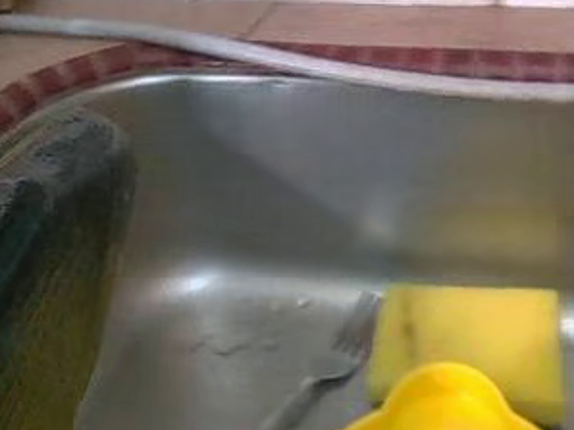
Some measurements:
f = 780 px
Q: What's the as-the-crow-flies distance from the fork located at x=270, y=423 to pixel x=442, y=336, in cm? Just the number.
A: 9.9
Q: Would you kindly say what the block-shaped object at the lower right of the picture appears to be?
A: It appears to be a yellow sponge.
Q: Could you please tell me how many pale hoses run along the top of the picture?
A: Just one
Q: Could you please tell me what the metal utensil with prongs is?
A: A fork
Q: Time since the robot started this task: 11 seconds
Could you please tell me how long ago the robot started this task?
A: 11 seconds
